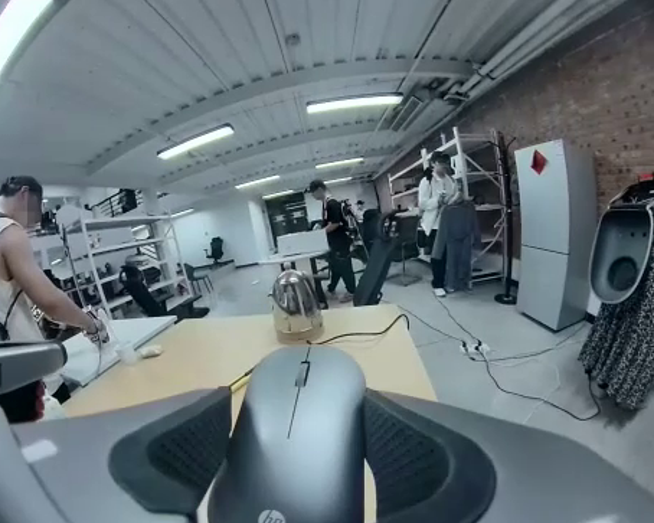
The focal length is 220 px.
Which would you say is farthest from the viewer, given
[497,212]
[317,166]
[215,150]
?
[317,166]

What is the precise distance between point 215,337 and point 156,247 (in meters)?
4.202

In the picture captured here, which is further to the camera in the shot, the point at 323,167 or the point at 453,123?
the point at 323,167

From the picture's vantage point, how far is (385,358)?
493 millimetres

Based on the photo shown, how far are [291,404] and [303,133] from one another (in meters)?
4.550

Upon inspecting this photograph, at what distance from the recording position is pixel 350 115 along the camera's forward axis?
3497 millimetres

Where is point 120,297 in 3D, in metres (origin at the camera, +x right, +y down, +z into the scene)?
(-3.169, 0.490, 2.459)

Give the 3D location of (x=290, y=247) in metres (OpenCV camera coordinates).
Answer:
(-0.446, -0.181, 2.635)

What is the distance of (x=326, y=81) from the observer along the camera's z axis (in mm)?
2099

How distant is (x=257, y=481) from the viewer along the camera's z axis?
0.180 ft

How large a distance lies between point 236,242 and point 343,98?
3.818 metres

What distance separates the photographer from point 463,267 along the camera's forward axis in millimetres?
2444

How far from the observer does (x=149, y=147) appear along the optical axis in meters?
2.575

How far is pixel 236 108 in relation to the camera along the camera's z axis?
2.479m

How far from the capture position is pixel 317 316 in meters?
0.636

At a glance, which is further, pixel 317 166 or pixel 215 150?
pixel 317 166

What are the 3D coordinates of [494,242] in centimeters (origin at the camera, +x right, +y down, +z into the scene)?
(229.6, -29.4, 266.5)

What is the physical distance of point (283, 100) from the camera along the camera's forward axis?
260.5 centimetres

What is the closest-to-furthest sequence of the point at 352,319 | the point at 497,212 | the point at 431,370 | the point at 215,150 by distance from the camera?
the point at 352,319, the point at 431,370, the point at 497,212, the point at 215,150

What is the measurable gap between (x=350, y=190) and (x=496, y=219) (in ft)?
10.238

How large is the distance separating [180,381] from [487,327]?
2257 mm

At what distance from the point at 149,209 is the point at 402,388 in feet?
16.828

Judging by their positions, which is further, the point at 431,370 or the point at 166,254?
the point at 166,254
